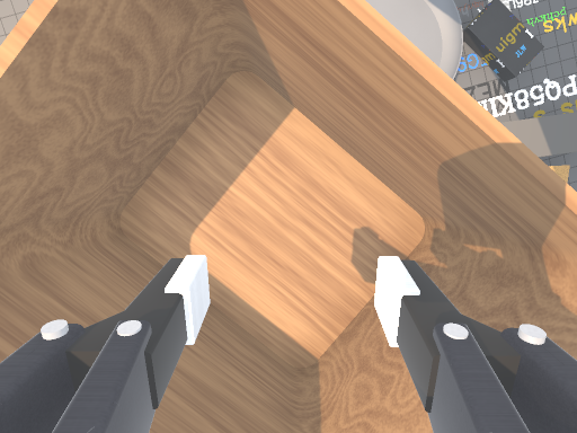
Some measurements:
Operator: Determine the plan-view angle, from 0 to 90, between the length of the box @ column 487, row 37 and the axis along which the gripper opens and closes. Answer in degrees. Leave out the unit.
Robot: 42
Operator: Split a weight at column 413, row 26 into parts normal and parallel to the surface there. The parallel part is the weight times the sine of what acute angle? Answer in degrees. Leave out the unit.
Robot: 0
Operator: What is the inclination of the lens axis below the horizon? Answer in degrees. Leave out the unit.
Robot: 84
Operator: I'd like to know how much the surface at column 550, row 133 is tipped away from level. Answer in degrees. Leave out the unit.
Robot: 0
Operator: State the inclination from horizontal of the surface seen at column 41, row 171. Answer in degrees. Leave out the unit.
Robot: 90
